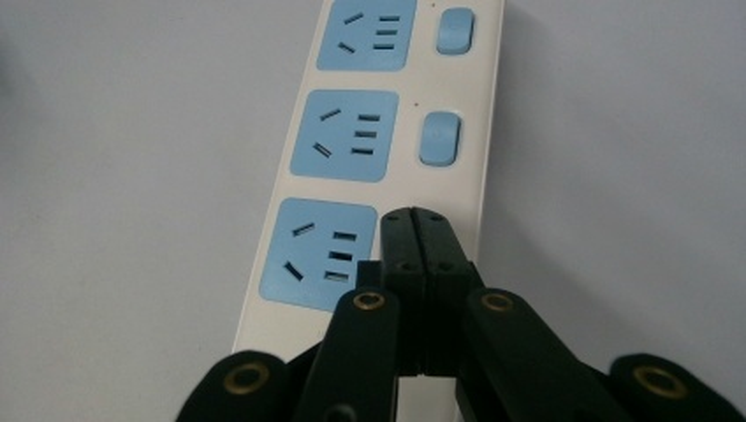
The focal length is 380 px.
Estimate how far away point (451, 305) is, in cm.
6.7
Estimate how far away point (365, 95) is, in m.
0.134
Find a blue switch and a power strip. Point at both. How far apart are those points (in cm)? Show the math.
Blue switch: at (438, 146), depth ≈ 12.1 cm
Power strip: at (387, 152), depth ≈ 12.6 cm
Offset in the image plane ≈ 1.6 cm
Depth offset = 12.6 − 12.1 = 0.5 cm
Total distance = √(offset in the image plane² + depth offset²) = √(1.6² + 0.5²) = 1.7 cm
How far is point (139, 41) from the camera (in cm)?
21.9
